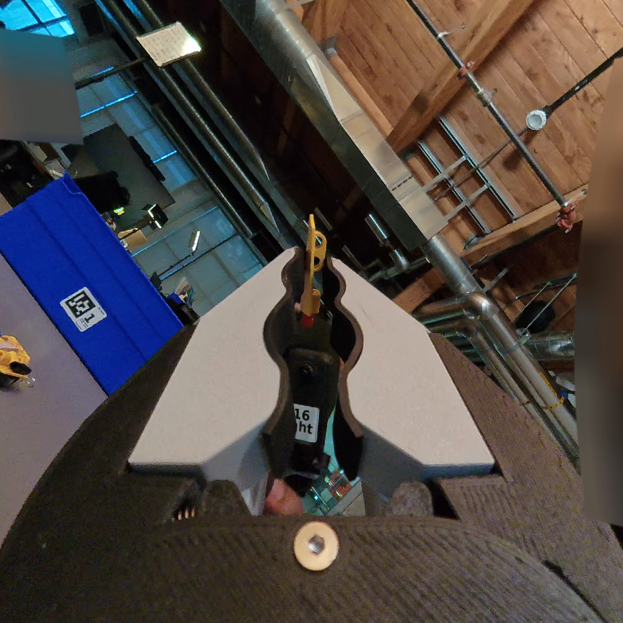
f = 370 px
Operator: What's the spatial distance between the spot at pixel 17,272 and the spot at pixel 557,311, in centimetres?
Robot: 373.7 centimetres or so.
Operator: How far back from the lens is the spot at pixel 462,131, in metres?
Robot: 2.973 metres.
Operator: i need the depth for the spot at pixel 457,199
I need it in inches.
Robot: The camera is 135.4 inches from the spot at pixel 457,199.
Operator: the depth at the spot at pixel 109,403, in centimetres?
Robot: 7.8 centimetres.
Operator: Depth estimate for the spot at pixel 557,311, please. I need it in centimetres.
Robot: The camera is 319.2 centimetres from the spot at pixel 557,311.
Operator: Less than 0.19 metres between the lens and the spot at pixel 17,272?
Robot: no
